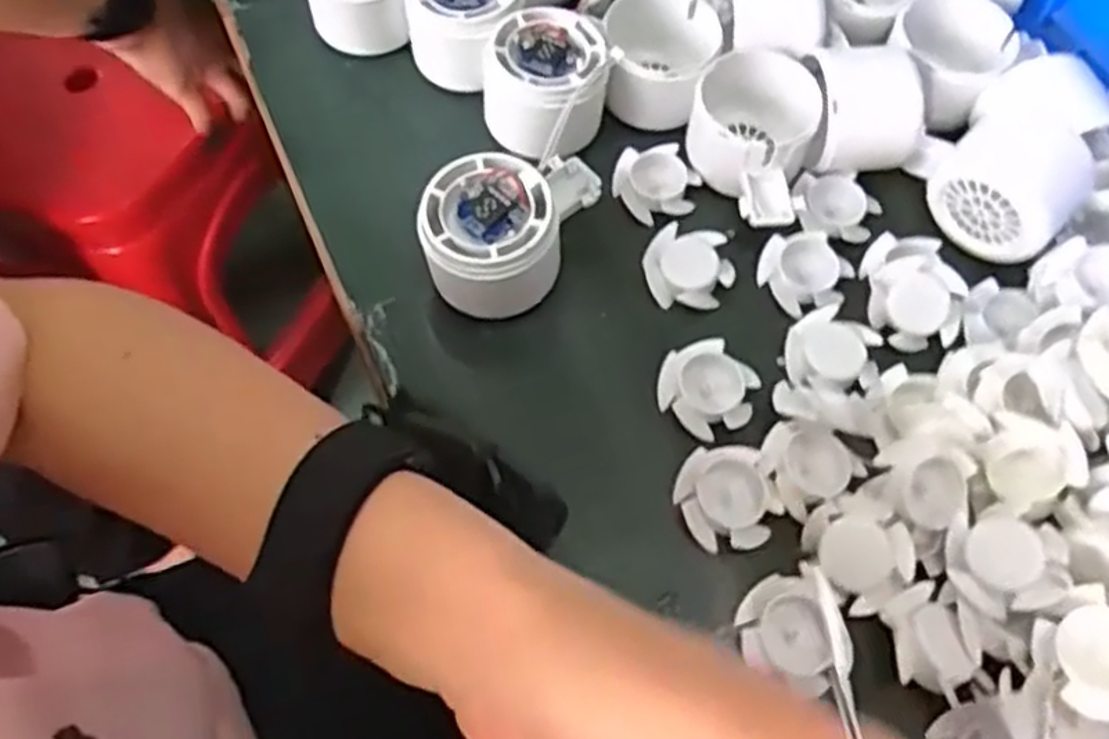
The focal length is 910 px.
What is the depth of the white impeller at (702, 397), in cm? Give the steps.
Endpoints: (668, 353), (742, 427)
True size ≈ 4.5 cm
Apparent size = √((742 − 668)² + (427 − 353)²) = 105 px
Distance from the camera = focal length × true size / apparent size = 910 × 4.5 / 105 = 39.0 cm
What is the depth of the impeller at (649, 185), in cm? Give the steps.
Endpoints: (610, 184), (698, 184)
True size ≈ 4.3 cm
Apparent size = 698 − 610 = 88 px
Distance from the camera = focal length × true size / apparent size = 910 × 4.3 / 88 = 44.5 cm
